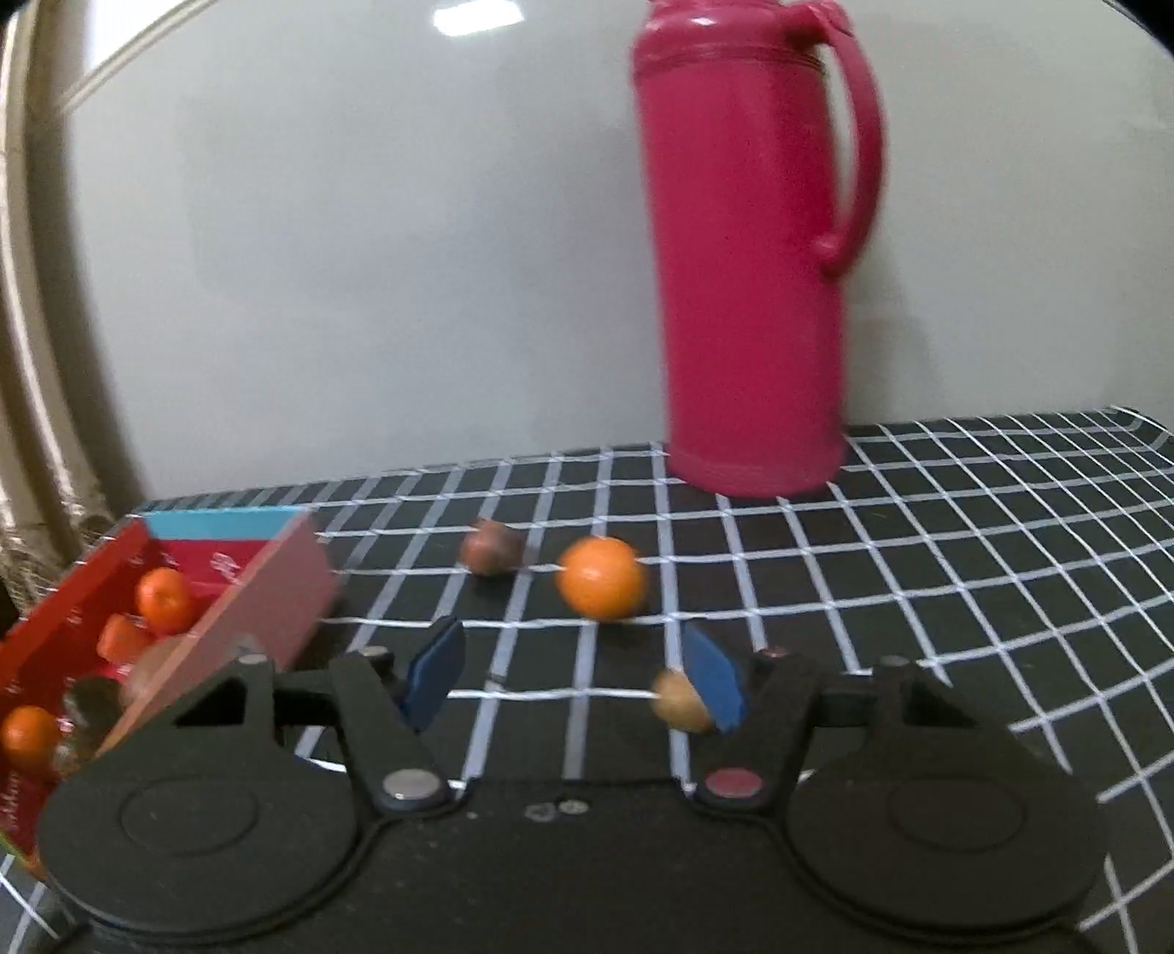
(1) Does a 2 centimetres opening suffice to grasp the orange @ (601, 577) across its width? Return a boolean.
Solution: false
